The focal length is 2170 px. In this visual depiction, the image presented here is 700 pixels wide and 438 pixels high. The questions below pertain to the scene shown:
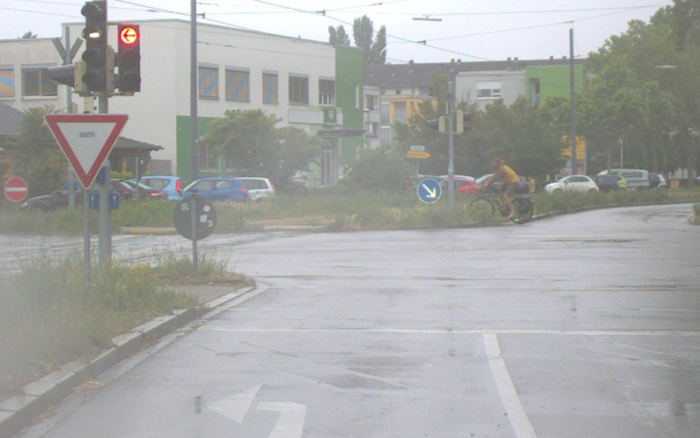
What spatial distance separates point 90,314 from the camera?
17.2 metres

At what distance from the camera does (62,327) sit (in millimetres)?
16770

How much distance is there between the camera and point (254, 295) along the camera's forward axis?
2618 cm

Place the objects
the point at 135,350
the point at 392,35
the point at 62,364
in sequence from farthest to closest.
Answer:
1. the point at 392,35
2. the point at 135,350
3. the point at 62,364

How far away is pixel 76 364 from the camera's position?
1616 cm

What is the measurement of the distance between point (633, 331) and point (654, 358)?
2702 mm

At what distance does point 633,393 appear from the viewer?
51.5 ft

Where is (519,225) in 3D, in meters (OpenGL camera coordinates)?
(4.29, -0.15, -55.20)

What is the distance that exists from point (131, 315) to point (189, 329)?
22.5 inches

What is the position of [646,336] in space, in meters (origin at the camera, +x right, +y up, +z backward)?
(2.83, -1.11, -20.84)

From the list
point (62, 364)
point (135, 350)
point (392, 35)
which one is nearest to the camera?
point (62, 364)

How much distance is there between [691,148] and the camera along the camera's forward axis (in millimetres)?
26934

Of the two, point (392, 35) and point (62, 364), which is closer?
point (62, 364)

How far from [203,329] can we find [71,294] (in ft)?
7.28

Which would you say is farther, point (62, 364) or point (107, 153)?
point (107, 153)

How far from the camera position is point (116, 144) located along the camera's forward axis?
69.3ft

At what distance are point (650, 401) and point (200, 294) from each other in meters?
8.84

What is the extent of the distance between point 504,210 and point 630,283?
27.8 m

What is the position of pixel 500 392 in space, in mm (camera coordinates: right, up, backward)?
(1086, -1244, -15736)

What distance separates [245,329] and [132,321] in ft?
5.23

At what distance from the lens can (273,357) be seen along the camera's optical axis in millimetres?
21198

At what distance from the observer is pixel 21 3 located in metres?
20.9
